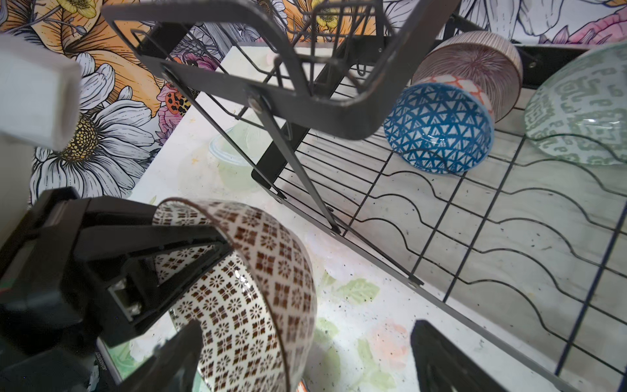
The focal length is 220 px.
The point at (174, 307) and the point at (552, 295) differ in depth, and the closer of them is the point at (174, 307).
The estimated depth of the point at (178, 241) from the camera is 4.9 inches.
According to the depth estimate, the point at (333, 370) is 10.3 inches from the camera.
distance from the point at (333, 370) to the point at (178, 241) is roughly 9.3 inches
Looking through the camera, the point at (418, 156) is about 11.8 inches away.
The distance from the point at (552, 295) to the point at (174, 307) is 13.4 inches.
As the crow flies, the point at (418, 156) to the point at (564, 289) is 7.5 inches.
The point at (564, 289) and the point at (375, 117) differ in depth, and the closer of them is the point at (375, 117).
